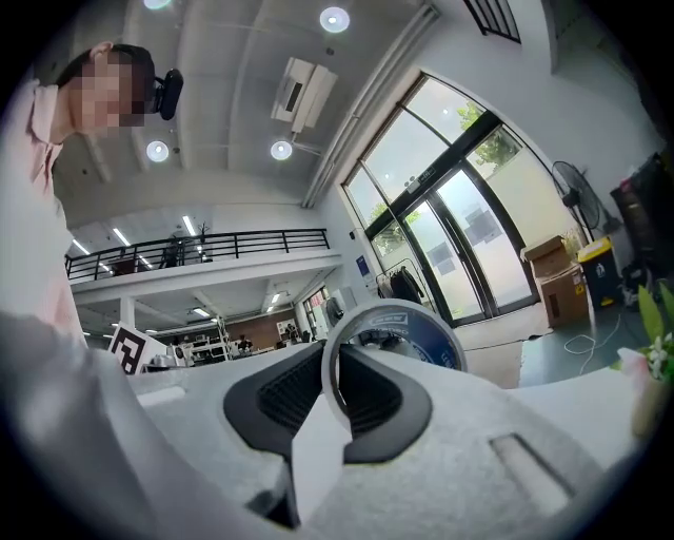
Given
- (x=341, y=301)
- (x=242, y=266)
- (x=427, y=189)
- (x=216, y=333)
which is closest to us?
(x=427, y=189)

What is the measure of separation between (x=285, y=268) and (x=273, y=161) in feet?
11.35

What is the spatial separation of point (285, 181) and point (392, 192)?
3779 mm

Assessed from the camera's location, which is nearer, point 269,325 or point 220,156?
point 220,156

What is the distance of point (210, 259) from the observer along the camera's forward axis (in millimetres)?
3306

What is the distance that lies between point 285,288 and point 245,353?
2936 mm

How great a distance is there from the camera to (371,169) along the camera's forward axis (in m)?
3.46

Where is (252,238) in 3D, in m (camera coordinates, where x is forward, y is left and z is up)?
(3.760, 2.057, 0.707)

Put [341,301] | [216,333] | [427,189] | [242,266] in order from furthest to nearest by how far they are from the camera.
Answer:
[216,333]
[341,301]
[242,266]
[427,189]

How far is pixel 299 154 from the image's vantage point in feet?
14.17

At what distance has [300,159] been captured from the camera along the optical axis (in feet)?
14.84

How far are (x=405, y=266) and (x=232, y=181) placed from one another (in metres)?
5.42

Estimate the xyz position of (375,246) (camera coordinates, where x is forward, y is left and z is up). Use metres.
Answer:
(3.761, -1.014, 0.496)

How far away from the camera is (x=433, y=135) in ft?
6.82

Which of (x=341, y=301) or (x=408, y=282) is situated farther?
(x=341, y=301)

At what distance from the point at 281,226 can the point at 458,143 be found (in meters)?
4.44

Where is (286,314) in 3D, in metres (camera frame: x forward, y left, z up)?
(7.497, 2.284, -2.360)

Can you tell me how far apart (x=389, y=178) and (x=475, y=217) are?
6.341 feet

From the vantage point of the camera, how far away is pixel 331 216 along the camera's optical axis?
15.194 feet

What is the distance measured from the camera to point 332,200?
4467mm

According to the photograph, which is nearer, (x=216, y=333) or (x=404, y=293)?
(x=404, y=293)

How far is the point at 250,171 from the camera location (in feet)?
14.19

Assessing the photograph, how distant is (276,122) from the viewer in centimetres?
321.6
